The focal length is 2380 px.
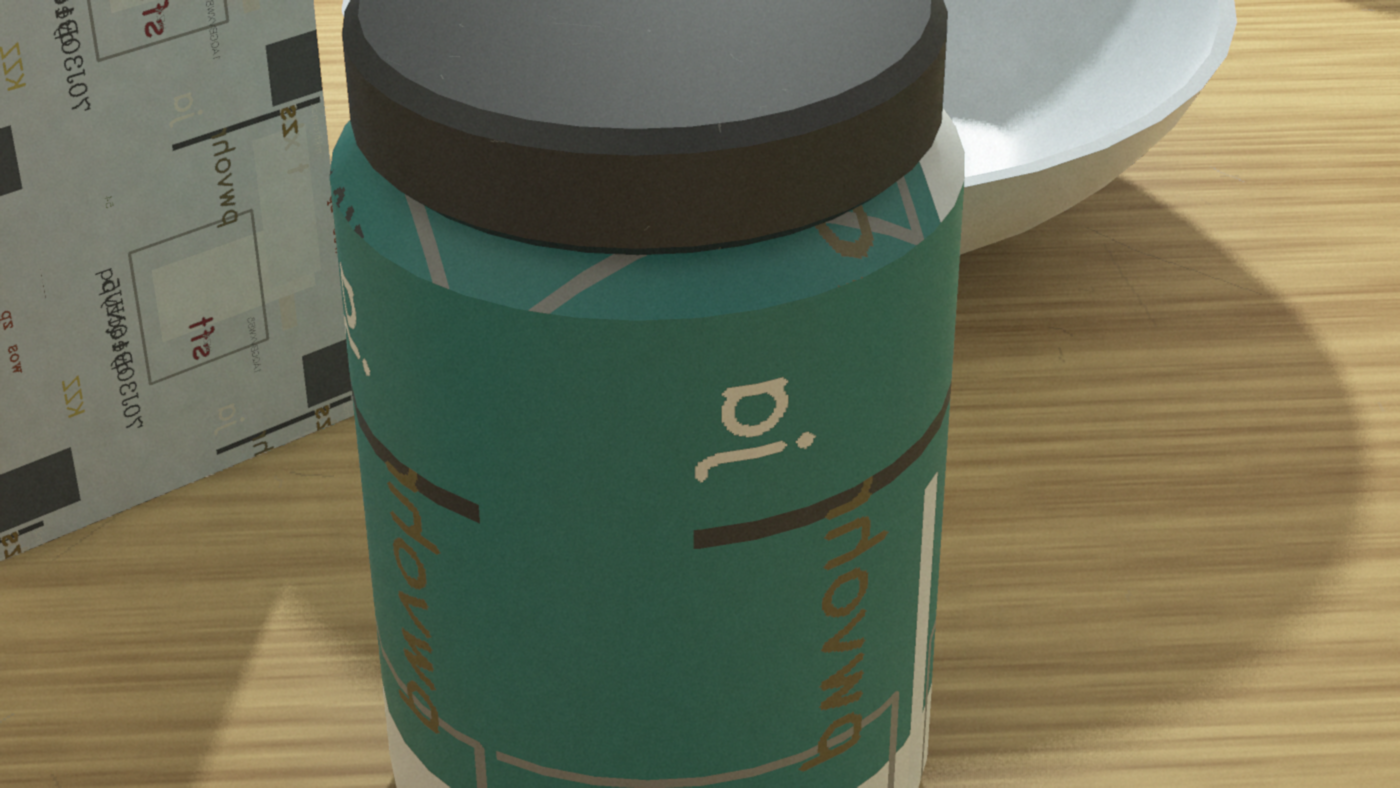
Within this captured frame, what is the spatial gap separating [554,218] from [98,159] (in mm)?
127

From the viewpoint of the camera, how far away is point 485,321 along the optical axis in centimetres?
25.5

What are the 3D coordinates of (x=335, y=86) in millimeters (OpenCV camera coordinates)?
(-78, -66, 508)

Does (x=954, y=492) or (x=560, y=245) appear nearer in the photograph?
(x=560, y=245)

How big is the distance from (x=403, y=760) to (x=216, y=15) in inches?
4.56

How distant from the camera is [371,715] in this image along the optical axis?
343 mm

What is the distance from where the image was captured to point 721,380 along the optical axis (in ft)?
0.840

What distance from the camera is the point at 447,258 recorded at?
0.843 feet

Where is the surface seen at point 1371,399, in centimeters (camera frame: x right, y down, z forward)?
(11.5, 0.1, 40.8)

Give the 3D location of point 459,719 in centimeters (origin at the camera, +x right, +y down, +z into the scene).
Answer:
(-3.0, 4.0, 29.3)

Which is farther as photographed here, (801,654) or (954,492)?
(954,492)

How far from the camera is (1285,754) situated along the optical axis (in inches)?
13.19

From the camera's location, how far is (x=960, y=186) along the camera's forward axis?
27.4 cm

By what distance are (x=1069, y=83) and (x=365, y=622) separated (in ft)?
0.649

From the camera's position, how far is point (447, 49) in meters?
0.259

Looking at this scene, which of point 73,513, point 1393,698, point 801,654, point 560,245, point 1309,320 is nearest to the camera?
point 560,245

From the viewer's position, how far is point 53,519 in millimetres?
374

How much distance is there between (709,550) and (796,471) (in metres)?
0.013

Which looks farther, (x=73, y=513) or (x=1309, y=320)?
(x=1309, y=320)

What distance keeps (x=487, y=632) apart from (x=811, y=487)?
0.043 metres

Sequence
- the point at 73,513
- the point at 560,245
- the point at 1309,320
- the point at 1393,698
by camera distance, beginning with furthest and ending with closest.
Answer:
the point at 1309,320 > the point at 73,513 > the point at 1393,698 > the point at 560,245

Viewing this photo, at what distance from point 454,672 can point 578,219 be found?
0.225 feet

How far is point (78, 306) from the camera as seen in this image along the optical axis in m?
0.360
